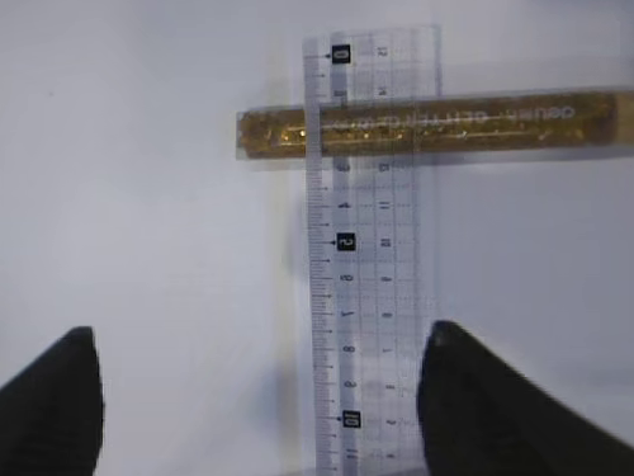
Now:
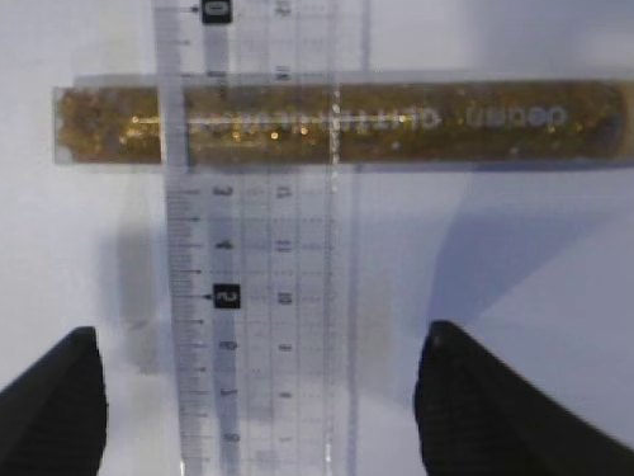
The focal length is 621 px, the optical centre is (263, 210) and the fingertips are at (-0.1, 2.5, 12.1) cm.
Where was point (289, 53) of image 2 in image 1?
[386, 79]
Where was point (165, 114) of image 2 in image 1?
[308, 121]
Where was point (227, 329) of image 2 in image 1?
[346, 265]
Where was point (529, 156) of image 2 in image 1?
[552, 142]
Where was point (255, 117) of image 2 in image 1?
[365, 121]
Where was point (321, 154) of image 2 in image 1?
[408, 143]
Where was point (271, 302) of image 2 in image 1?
[376, 245]
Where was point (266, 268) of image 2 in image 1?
[373, 221]
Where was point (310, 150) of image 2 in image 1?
[400, 141]
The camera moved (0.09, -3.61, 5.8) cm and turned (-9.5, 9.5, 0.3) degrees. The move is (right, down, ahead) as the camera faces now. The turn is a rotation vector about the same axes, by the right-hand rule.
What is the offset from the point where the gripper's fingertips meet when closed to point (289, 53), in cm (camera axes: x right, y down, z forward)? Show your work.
In image 1: (386, 79)
Lens distortion: small
With the camera's turn undone = (386, 79) rotated by (9.5, -9.5, -0.3) degrees = (284, -30)
Parallax in y = -30 - 53 = -83 px
Pixels from centre = -30 - 210 = -240 px
Depth = (focal length × move down - pixels from centre × move ahead) / parallax = (621 × (-3.61) - (-240) × 5.8) / (-83) = (-2241.81 - (-1392)) / (-83) = -849.81 / (-83) = 10.2 cm
Right of the camera = (x - centre x) × depth / focal length = (289 - 263) × 10.2 / 621 = 0.4 cm
Down from the camera = (y - centre y) × depth / focal length = (53 - 210) × 10.2 / 621 = -2.6 cm
Offset = (right, down, depth) - fingertips = (0.4, -2.6, 10.2) - (-0.1, 2.5, 12.1) = (0.5, -5.1, -1.9) cm
Would closing now pinch that exact spot? no
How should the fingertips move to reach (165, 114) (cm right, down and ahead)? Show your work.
In image 1: (308, 121)
Lens distortion: small
With the camera's turn undone = (308, 121) rotated by (9.5, -9.5, -0.3) degrees = (204, 12)
Parallax in y = 12 - 114 = -102 px
Pixels from centre = 12 - 210 = -198 px
Depth = (focal length × move down - pixels from centre × move ahead) / parallax = (621 × (-3.61) - (-198) × 5.8) / (-102) = (-2241.81 - (-1148.4)) / (-102) = -1093.41 / (-102) = 10.7 cm
Right of the camera = (x - centre x) × depth / focal length = (165 - 263) × 10.7 / 621 = -1.7 cm
Down from the camera = (y - centre y) × depth / focal length = (114 - 210) × 10.7 / 621 = -1.7 cm
Offset = (right, down, depth) - fingertips = (-1.7, -1.7, 10.7) - (-0.1, 2.5, 12.1) = (-1.6, -4.2, -1.4) cm
Would closing now pinch that exact spot? no
